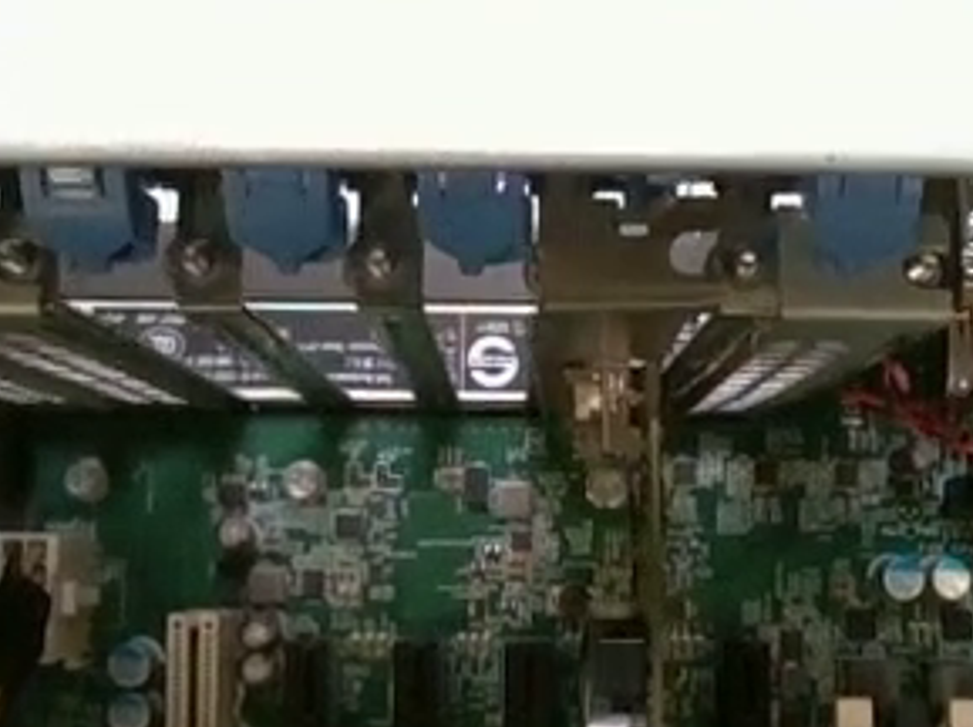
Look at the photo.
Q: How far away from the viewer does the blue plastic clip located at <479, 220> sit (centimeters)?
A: 13.8
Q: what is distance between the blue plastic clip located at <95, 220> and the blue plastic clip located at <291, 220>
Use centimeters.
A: 2.0
